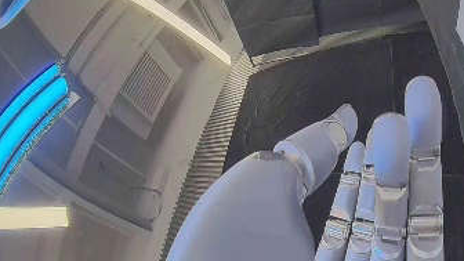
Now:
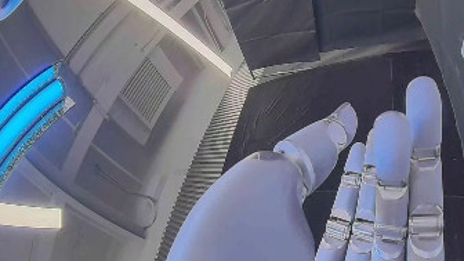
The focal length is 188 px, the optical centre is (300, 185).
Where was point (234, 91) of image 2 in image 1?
[234, 81]
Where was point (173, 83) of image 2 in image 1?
[172, 76]
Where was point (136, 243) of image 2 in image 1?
[142, 236]
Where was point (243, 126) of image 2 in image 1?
[245, 114]
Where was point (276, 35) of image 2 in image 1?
[275, 21]
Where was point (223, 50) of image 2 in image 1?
[221, 39]
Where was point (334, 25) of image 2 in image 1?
[333, 9]
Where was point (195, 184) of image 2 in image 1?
[198, 173]
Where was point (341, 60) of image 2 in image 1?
[341, 43]
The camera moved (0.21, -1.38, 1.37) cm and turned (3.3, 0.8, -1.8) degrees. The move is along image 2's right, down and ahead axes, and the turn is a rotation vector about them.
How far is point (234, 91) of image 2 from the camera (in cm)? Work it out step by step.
Same point in image 1: (234, 81)
Lens distortion: too large to triangulate
Estimated depth ≈ 154.8 cm
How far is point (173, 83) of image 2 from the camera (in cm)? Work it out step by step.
Same point in image 1: (172, 76)
Lens distortion: too large to triangulate
Estimated depth ≈ 158.1 cm
